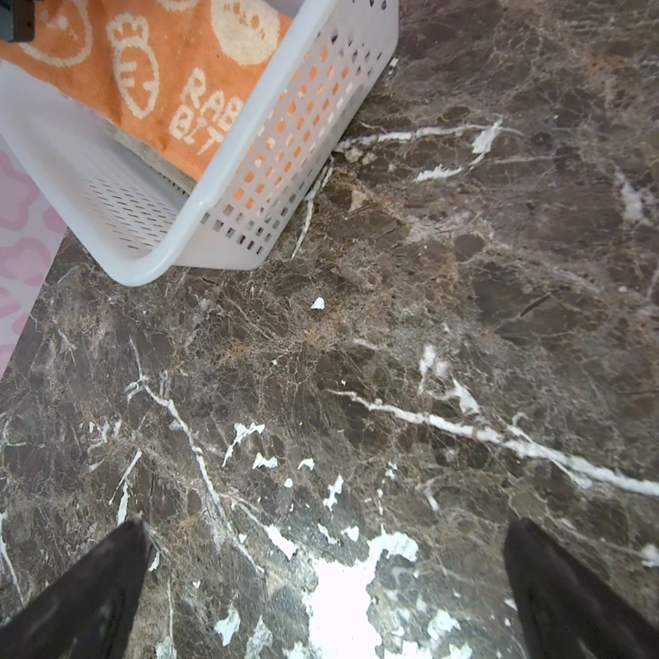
[request] To centre the orange towel at <163, 65>, which direction would be counterproductive to pan, right or left?
[reply] Right.
[request] If you stood in front of the camera facing into its lens, which hand would be on the side of the orange towel at <163, 65>: left or right?
[reply] Right.
